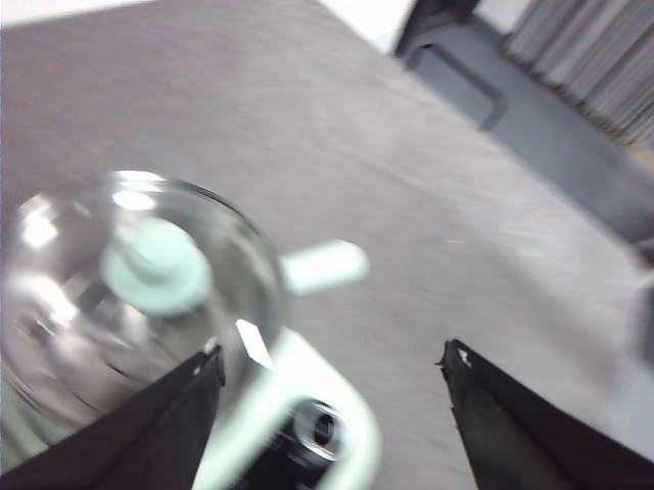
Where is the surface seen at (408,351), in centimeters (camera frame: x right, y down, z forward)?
(7.5, 11.0, 47.7)

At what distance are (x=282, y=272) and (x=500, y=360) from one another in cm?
31.7

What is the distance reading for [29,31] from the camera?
52.8cm

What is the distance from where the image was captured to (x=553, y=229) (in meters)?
0.70

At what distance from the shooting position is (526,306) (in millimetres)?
580

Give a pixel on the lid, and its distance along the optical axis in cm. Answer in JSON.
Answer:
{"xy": [133, 297], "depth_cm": 24.1}

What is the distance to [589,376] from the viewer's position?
55.0cm

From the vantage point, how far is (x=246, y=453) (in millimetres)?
315

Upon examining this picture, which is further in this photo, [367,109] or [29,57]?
[367,109]

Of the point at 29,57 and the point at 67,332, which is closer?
the point at 67,332

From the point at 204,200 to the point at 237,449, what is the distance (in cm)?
16.9

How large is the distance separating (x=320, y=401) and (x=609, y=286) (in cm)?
51.7

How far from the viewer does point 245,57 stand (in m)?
0.66

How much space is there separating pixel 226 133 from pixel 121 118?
0.12 meters

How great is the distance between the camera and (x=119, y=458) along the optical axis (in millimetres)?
74

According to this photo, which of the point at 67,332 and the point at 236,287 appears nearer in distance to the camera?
the point at 67,332

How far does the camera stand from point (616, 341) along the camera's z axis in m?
0.60

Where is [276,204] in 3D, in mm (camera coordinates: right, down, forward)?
(-66, -46, 527)
